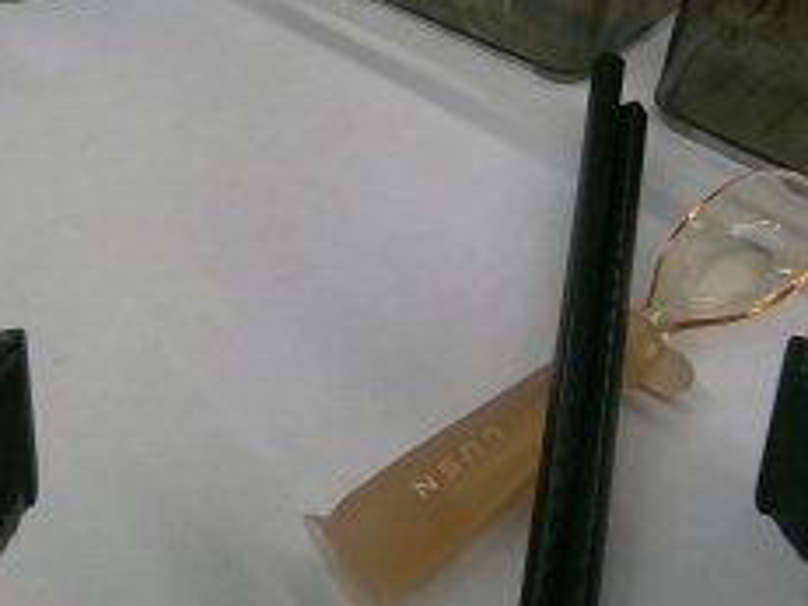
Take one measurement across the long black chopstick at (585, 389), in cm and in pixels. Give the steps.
Actual size ≈ 1.2 cm
Opposite edges: (553, 385), (618, 394)
Apparent size = sqrt((618 - 553)^2 + (394 - 385)^2) = 66 px
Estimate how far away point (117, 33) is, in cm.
26.5
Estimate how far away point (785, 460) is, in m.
0.078
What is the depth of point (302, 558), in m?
0.137
